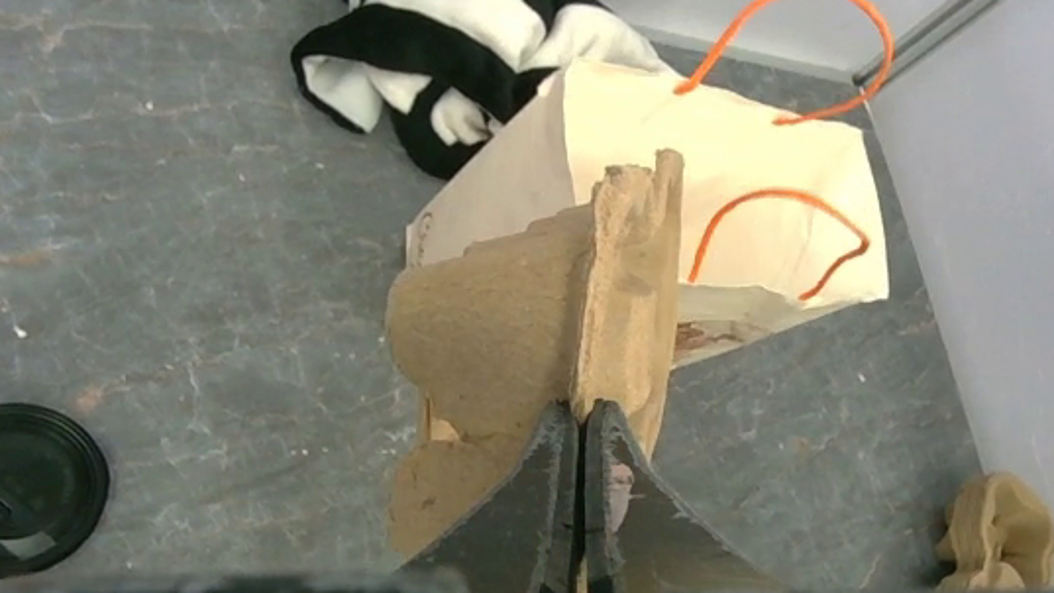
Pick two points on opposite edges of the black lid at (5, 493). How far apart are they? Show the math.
Actual span ≈ 9.2 cm
Endpoints: (5, 405), (5, 576)
Span in pixels = 576 − 405 = 171 px
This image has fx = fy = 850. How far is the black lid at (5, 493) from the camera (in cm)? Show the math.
Depth = focal length × actual span / span in pixels = 850 × 9.2 / 171 = 45.7 cm
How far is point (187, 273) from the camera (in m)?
0.576
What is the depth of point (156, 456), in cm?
52.8
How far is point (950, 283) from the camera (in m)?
0.981
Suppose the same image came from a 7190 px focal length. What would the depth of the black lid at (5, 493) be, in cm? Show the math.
Depth = focal length × actual span / span in pixels = 7190 × 9.2 / 171 = 386.8 cm
